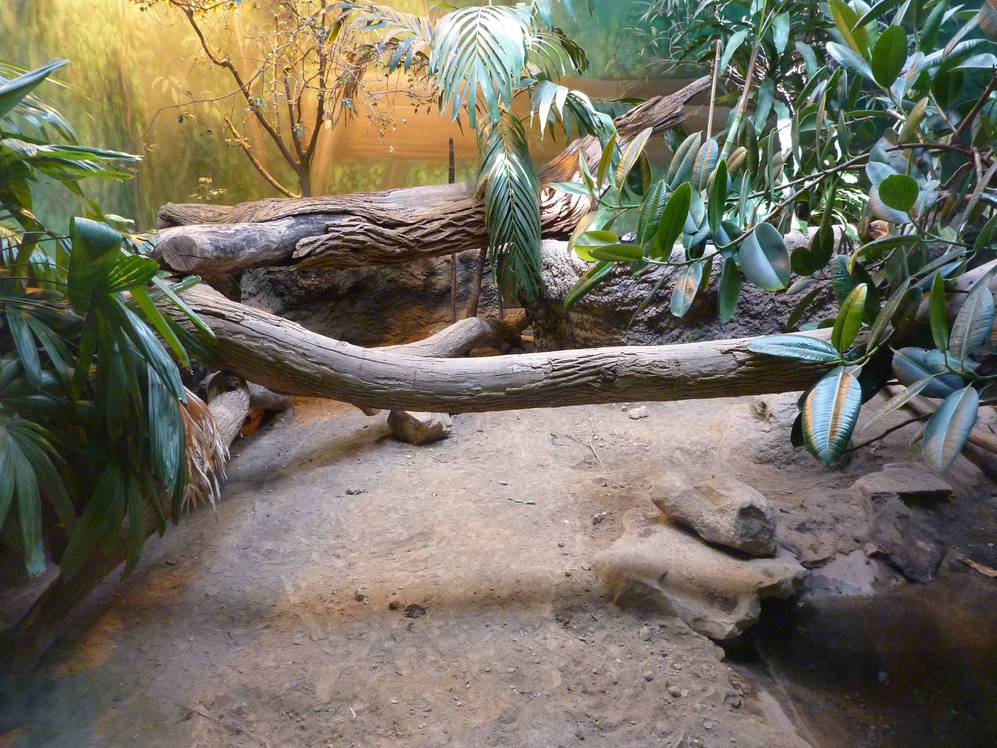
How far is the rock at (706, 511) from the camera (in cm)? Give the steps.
Endpoints: (650, 489), (776, 530)
Real size ≈ 31.3 cm
Size in the image = √((776 - 650)² + (530 - 489)²) = 133 px
Focal length ≈ 720 px
Distance from the camera = focal length · real size / size in the image = 720 · 31.3 / 133 = 169.4 cm
